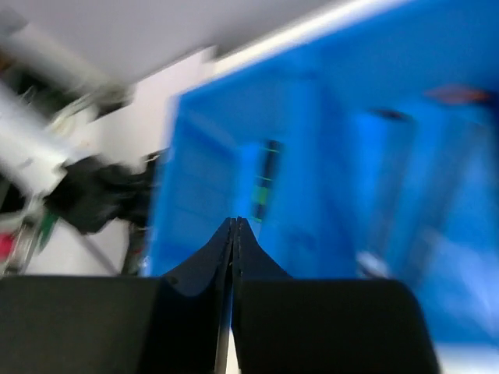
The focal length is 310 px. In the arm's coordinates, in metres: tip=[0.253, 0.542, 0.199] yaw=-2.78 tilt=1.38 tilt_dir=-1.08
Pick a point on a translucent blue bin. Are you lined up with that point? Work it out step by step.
Translucent blue bin: pixel (351, 114)
Spot straight below the gripper: (291, 253)
Gap right in the picture: about 0.034 m
Gap up in the picture: about 0.167 m
Picture right, in the arm's axes = (cos(yaw), sin(yaw)) = (cos(-2.78), sin(-2.78)) = (-0.935, -0.354)
Picture up, in the arm's axes = (-sin(yaw), cos(yaw)) = (0.354, -0.935)
Move = gap right * picture right + gap up * picture up = 0.034 * (-0.935, -0.354) + 0.167 * (0.354, -0.935) = (0.027, -0.168) m
New position = tip + move = (0.253, 0.542) + (0.027, -0.168) = (0.280, 0.374) m
Length of the move = sqrt(0.027^2 + (-0.168)^2) = 0.170 m
Lined up (within 0.02 m)? 0.170 >= 0.02, so no
